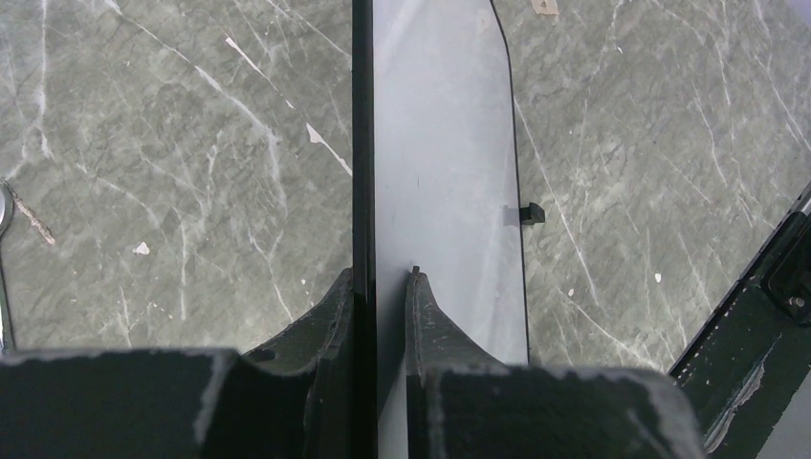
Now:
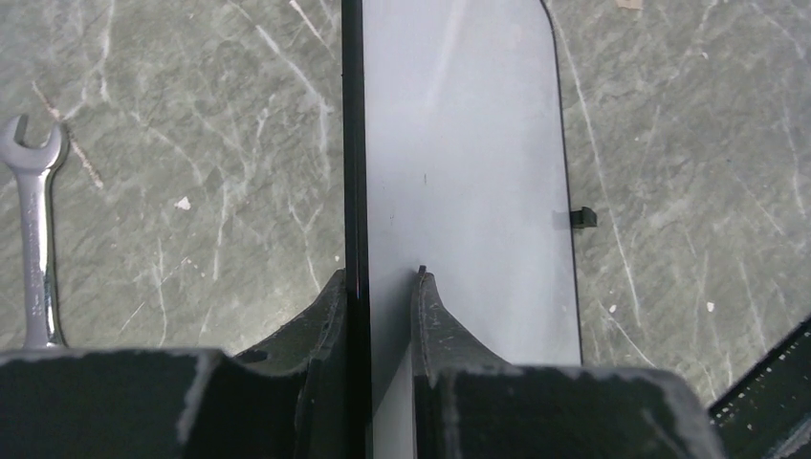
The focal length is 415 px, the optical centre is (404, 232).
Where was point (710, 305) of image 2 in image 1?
[657, 276]
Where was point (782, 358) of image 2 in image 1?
[727, 315]
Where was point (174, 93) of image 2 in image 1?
[119, 140]
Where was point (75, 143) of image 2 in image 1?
[20, 203]
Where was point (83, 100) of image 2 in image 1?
[24, 159]
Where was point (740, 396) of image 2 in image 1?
[696, 355]
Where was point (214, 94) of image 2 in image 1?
[161, 137]
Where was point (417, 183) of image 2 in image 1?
moved
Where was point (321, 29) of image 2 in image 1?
[260, 63]
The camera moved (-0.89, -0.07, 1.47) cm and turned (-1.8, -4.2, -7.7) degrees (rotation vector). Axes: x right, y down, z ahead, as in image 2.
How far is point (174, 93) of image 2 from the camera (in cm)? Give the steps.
Match in image 1: (119, 140)
Lens distortion: small
Corrected for the turn = (119, 140) rotated by (1.8, 4.2, 7.7) degrees = (174, 97)
Parallax in y = 97 - 93 = 4 px, too small to triangulate
Estimated depth ~ 35.4 cm
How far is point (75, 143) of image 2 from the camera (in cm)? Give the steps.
Match in image 1: (20, 203)
Lens distortion: small
Corrected for the turn = (20, 203) rotated by (1.8, 4.2, 7.7) degrees = (79, 146)
Parallax in x = 79 - 75 = 4 px, too small to triangulate
Estimated depth ~ 33.8 cm
